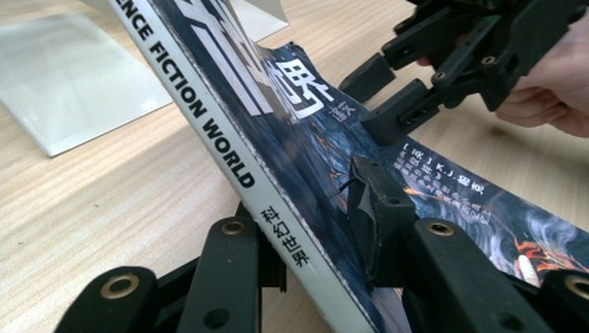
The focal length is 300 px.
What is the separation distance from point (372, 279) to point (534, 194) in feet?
0.674

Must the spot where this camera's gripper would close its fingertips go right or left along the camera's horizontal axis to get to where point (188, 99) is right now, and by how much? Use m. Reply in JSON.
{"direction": "left", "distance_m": 0.031}

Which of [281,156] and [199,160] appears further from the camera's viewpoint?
[199,160]

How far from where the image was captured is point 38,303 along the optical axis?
0.122 metres

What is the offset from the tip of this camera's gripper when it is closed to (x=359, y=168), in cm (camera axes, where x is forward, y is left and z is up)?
(-1.4, -1.2, 0.7)

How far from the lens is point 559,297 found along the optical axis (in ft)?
0.181

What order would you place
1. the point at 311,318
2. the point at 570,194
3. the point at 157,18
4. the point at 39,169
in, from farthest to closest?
the point at 570,194
the point at 39,169
the point at 311,318
the point at 157,18

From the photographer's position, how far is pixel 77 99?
0.192m

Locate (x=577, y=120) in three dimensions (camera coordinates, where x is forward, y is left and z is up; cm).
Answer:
(20.9, -19.7, 3.3)

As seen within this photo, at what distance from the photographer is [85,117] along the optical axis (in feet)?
0.605

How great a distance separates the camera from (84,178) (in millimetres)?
159

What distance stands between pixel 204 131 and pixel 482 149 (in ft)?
0.804

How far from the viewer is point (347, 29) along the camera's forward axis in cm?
32.5

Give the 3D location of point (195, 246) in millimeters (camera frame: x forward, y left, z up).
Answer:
(148, 49, -39)

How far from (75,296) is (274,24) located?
10.70 inches

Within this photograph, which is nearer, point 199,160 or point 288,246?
point 288,246

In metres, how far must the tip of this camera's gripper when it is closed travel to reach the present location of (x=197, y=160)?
0.096

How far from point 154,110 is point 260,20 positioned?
15.9 centimetres

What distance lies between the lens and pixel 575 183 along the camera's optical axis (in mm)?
235

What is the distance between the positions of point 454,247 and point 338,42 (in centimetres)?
27.9

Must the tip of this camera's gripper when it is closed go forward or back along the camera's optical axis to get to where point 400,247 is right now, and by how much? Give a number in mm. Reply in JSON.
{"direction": "back", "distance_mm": 38}

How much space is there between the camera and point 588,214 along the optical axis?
21.6 cm

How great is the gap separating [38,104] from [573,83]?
32.4 cm

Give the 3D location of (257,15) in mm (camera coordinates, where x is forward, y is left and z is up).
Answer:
(303, 37, 152)

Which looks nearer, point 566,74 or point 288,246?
point 288,246

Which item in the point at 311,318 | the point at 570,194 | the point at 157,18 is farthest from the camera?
the point at 570,194

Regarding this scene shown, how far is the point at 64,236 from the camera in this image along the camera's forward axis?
5.49 inches
